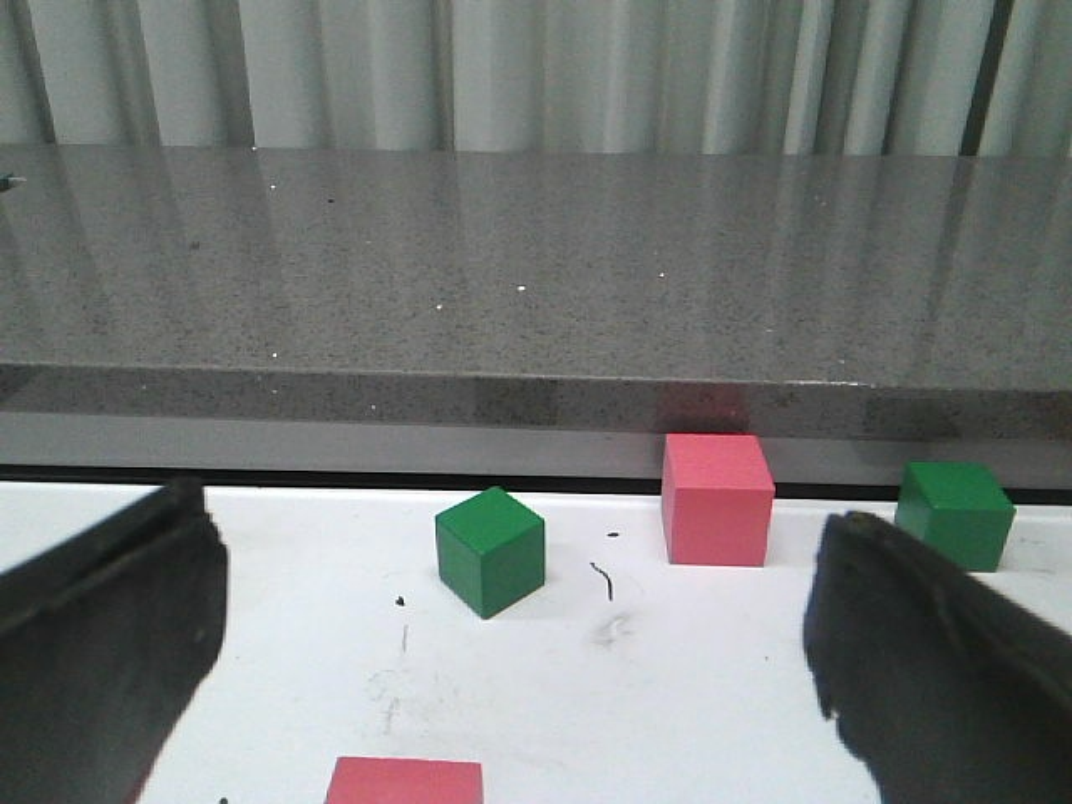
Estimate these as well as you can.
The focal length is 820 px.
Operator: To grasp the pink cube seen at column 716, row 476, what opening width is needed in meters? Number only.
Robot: 0.07
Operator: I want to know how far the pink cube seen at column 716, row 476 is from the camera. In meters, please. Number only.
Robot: 0.50
